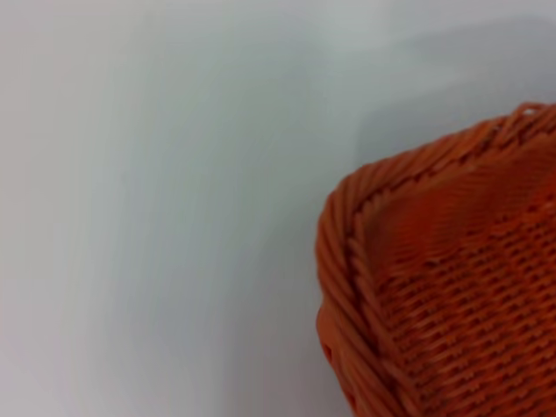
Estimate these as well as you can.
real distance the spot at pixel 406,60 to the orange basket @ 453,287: 5.9 inches.
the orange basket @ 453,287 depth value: 10.0 inches.
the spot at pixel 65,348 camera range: 8.8 inches.
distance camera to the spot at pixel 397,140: 12.2 inches.
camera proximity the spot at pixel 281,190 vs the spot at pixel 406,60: The spot at pixel 281,190.
